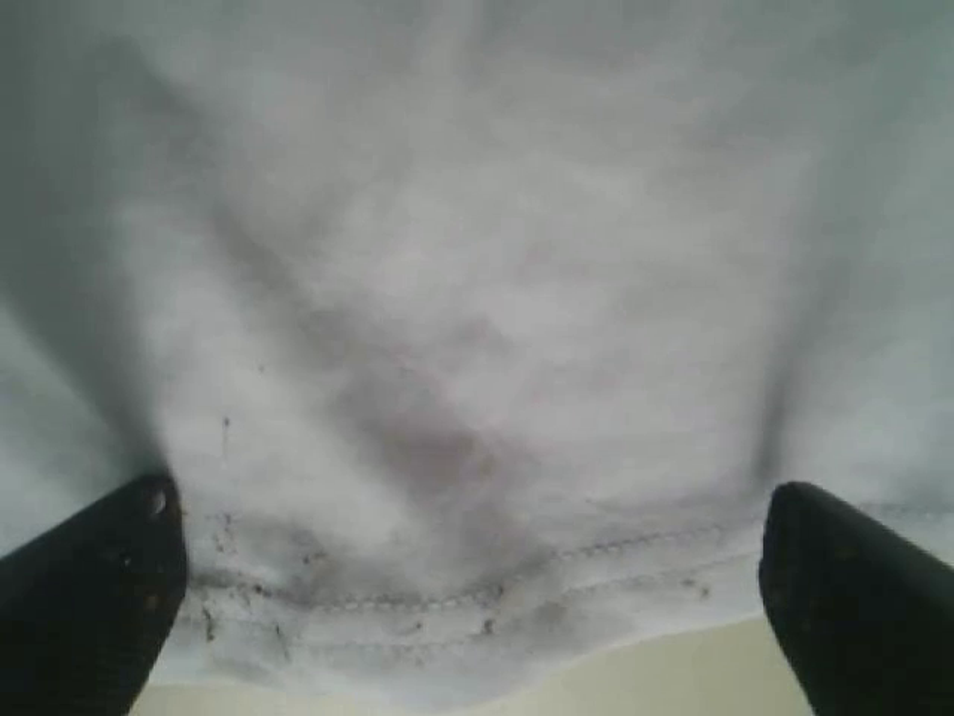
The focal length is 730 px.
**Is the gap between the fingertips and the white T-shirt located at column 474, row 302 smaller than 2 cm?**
No.

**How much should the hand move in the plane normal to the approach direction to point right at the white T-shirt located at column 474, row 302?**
0.1 cm to the right / 3.5 cm up.

